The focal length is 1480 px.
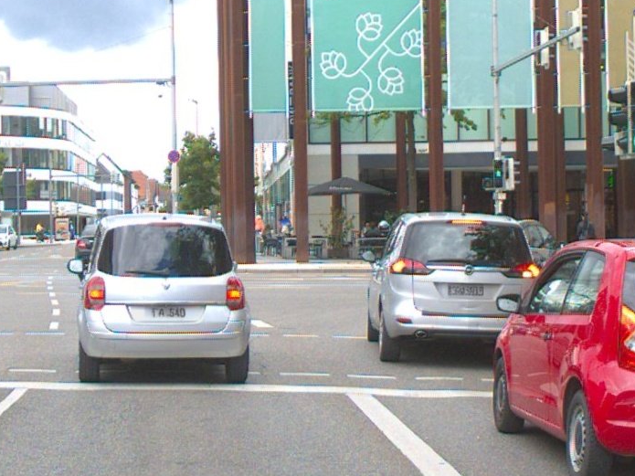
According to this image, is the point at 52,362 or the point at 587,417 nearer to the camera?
the point at 587,417

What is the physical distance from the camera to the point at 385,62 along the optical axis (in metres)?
47.9

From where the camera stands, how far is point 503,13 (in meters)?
48.3

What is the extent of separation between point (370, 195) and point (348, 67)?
57.6ft

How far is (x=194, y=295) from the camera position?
13.5 meters

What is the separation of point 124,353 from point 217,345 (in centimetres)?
85

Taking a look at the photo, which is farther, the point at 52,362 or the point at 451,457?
the point at 52,362

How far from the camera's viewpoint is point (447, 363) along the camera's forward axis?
1701cm

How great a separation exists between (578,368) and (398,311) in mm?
7327

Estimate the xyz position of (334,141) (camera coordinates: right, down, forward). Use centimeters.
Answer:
(74, -391, 6286)

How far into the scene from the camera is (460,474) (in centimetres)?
928

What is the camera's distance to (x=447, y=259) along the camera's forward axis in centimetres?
1632

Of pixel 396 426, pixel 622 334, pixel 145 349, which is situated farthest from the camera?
pixel 145 349

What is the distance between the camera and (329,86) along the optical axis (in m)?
47.7

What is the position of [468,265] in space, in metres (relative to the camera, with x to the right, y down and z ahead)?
(1.64, 0.28, 16.30)

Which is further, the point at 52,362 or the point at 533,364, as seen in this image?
the point at 52,362

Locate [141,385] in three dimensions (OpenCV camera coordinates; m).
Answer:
(-1.67, 1.33, 13.95)

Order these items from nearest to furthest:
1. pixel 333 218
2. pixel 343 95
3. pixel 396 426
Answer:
1. pixel 396 426
2. pixel 343 95
3. pixel 333 218

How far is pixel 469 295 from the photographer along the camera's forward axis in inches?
646

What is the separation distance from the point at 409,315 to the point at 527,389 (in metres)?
5.68

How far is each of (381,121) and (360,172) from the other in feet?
22.8

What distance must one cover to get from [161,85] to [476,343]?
31.9 m

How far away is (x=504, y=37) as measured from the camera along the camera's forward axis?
158ft
